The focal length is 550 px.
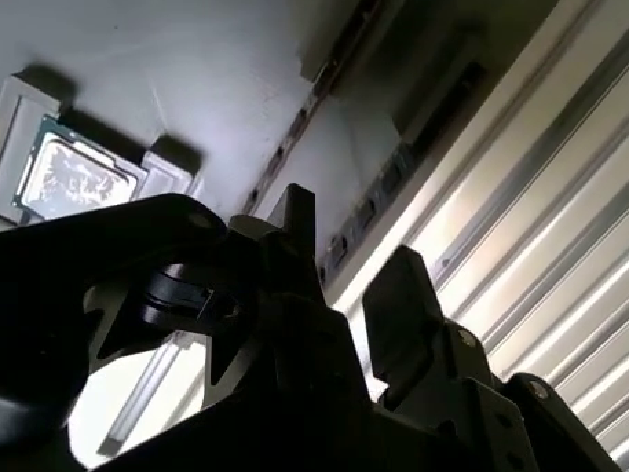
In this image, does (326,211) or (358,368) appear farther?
(326,211)

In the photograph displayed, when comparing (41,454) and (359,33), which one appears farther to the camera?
(359,33)

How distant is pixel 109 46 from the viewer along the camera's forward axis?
0.178m

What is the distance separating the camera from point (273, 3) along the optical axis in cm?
17.2

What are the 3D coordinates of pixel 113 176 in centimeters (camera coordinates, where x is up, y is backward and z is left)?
(2.0, -18.7, 6.8)

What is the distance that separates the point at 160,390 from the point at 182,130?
129 millimetres

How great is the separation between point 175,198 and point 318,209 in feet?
0.316

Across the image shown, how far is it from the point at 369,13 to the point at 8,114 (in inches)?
4.71

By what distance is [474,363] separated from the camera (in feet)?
0.359

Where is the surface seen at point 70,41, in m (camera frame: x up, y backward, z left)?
(0.062, -0.178, 0.078)

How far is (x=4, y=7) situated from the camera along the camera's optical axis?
0.174m

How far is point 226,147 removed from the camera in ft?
0.630

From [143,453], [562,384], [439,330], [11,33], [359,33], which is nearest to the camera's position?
[143,453]

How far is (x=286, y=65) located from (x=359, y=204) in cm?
5.5

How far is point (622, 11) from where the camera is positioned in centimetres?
17.6

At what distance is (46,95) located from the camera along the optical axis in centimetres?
17.6

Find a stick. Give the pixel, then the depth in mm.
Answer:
(370,205), 201 mm

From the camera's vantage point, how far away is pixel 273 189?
19.8cm
